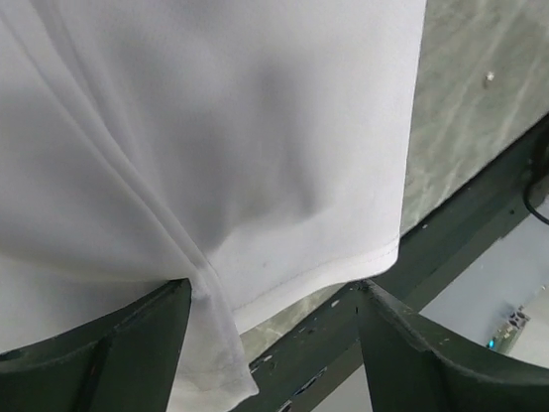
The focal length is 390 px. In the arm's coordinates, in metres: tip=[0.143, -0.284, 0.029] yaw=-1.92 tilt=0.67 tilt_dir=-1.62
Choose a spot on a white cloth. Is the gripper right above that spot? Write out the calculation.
White cloth: at (218, 144)
Spot straight below the gripper: (241, 256)
Error right in the image ≈ -0.005 m
Error up in the image ≈ 0.051 m
Image right, in the arm's axes = (cos(yaw), sin(yaw)) = (cos(-1.92), sin(-1.92)) = (-0.342, -0.940)
Image up, in the arm's axes = (-sin(yaw), cos(yaw)) = (0.940, -0.342)
Move = error right · image right + error up · image up = -0.005 · (-0.342, -0.940) + 0.051 · (0.940, -0.342) = (0.050, -0.013) m
Goal = tip + move = (0.143, -0.284) + (0.050, -0.013) = (0.193, -0.297) m
Distance to move = √(0.050² + (-0.013)²) = 0.052 m
Lined up (within 0.02 m)? 0.052 ≥ 0.02, so no
